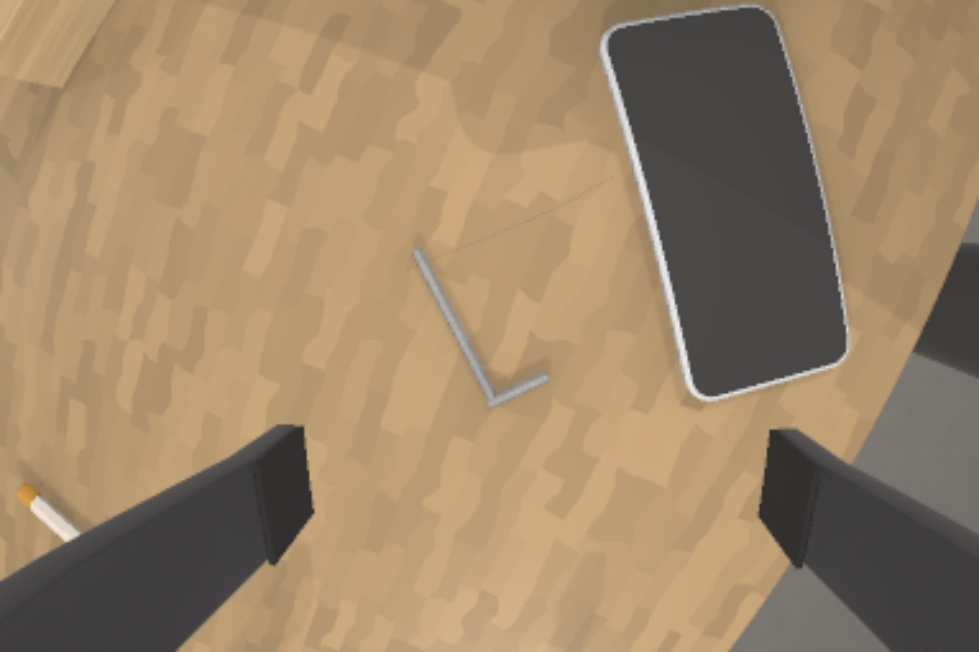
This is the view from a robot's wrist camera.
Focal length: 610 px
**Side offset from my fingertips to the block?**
19.3 cm left

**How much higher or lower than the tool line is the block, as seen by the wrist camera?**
16.4 cm up

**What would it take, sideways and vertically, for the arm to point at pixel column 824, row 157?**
10.9 cm right, 8.9 cm up

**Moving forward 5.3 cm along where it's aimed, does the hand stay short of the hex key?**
Yes

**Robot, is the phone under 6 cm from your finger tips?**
No

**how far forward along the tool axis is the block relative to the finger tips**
5.0 cm

